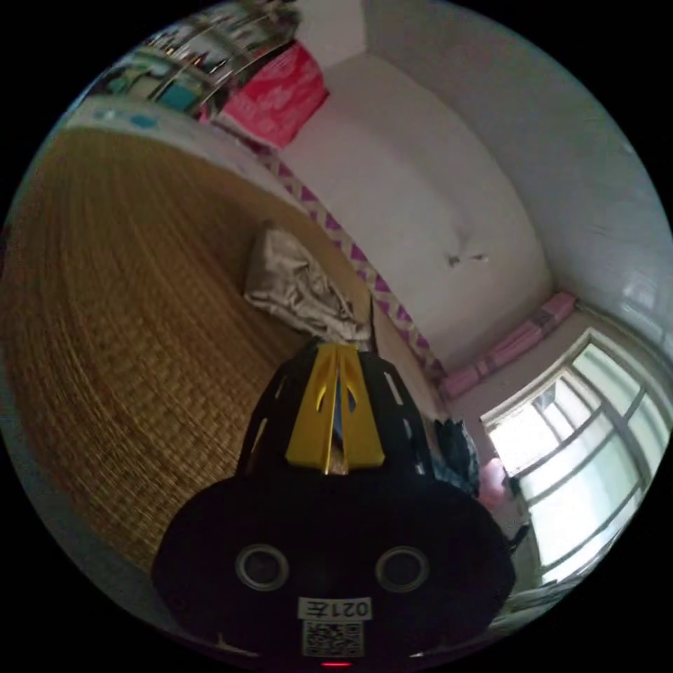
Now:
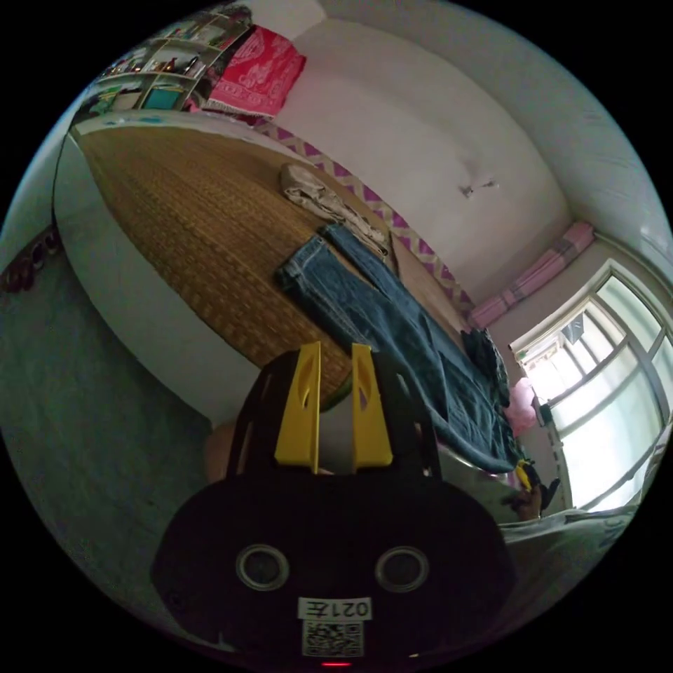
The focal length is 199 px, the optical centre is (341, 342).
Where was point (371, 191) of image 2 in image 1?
[358, 249]
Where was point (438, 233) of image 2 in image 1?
[418, 300]
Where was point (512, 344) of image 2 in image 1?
[483, 417]
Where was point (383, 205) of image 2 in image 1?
[368, 266]
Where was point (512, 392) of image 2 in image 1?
[482, 474]
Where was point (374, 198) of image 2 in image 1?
[361, 257]
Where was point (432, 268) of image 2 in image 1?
[408, 335]
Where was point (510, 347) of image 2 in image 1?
[480, 420]
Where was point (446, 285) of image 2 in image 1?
[419, 353]
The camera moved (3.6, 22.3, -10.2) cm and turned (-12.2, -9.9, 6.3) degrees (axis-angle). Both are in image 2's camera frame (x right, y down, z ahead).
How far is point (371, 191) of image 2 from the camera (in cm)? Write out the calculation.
In image 1: (358, 249)
Lens distortion: too large to triangulate
Depth by eye ≈ 166.1 cm
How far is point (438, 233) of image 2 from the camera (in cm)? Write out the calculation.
In image 1: (418, 300)
Lens distortion: too large to triangulate
Depth by eye ≈ 180.1 cm
